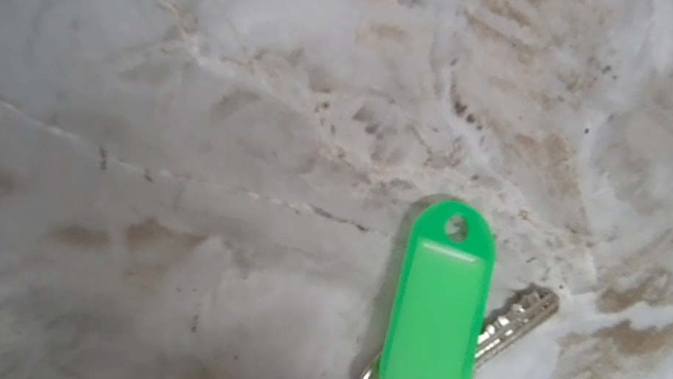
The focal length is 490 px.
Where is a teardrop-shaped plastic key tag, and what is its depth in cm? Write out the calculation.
Position in the image: (450, 257)
Edges: (394, 303), (482, 324)
Size in the image = √((482 - 394)² + (324 - 303)²) = 90 px
Real size ≈ 2.1 cm
Distance = focal length × real size / size in the image = 490 × 2.1 / 90 = 11.4 cm
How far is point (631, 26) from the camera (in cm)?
13.1
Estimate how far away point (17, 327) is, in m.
0.098
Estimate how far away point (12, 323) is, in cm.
9.7
